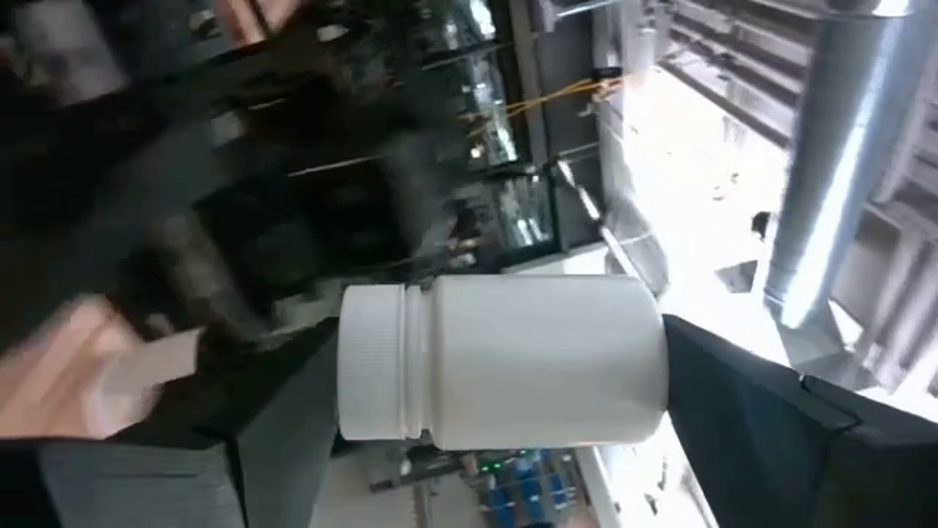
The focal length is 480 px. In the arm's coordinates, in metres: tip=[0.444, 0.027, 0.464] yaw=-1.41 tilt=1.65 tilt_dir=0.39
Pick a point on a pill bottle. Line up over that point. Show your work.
Pill bottle: pixel (506, 364)
Going straight down, the gripper lands at: (513, 342)
Gap right in the picture: about 0.001 m
Gap up in the picture: about -0.012 m
Picture right, in the arm's axes = (cos(yaw), sin(yaw)) = (cos(-1.41), sin(-1.41)) = (0.160, -0.987)
Picture up, in the arm's axes = (-sin(yaw), cos(yaw)) = (0.987, 0.160)
Move = gap right * picture right + gap up * picture up = 0.001 * (0.160, -0.987) + (-0.012) * (0.987, 0.160) = (-0.012, -0.003) m
Target = tip + move = (0.444, 0.027) + (-0.012, -0.003) = (0.432, 0.024) m
Length of the move = sqrt((-0.012)^2 + (-0.003)^2) = 0.012 m
Lined up to begin with (within 0.02 m)? 0.012 < 0.02, so yes
